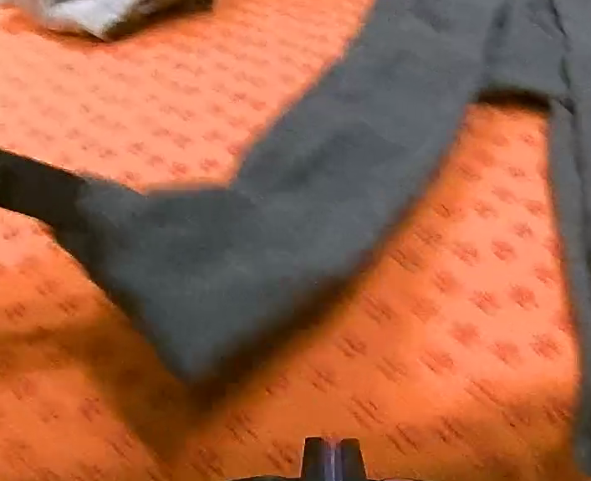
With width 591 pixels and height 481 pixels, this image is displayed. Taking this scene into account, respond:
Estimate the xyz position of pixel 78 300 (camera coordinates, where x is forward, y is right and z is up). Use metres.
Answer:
(0.272, -0.099, -0.026)

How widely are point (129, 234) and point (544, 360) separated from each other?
0.551 ft

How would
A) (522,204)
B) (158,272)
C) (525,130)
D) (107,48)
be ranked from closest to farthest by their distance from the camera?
(158,272) < (522,204) < (525,130) < (107,48)

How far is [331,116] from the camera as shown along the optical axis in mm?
347

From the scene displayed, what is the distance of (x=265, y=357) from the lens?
244mm

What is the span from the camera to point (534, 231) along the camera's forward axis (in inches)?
11.34

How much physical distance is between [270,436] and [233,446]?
14mm

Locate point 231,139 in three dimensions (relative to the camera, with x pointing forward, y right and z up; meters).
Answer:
(0.358, -0.037, 0.059)

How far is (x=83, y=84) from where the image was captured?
0.42 meters

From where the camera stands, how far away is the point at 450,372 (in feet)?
0.77

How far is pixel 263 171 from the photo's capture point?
1.037 ft

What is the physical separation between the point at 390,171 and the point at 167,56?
0.738 feet

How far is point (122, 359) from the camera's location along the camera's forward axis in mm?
247

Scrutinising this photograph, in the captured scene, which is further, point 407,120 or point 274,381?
point 407,120

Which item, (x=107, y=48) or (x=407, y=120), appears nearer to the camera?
(x=407, y=120)

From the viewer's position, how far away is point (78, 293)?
0.28m

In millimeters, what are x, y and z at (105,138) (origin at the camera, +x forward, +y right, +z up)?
(370, -117, 64)

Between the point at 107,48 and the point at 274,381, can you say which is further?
the point at 107,48

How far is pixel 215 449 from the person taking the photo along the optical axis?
21.8cm

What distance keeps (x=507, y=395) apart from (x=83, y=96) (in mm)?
338

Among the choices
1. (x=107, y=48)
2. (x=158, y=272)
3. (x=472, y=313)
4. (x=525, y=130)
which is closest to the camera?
(x=158, y=272)

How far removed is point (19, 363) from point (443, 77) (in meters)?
0.28

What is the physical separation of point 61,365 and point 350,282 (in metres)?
0.13
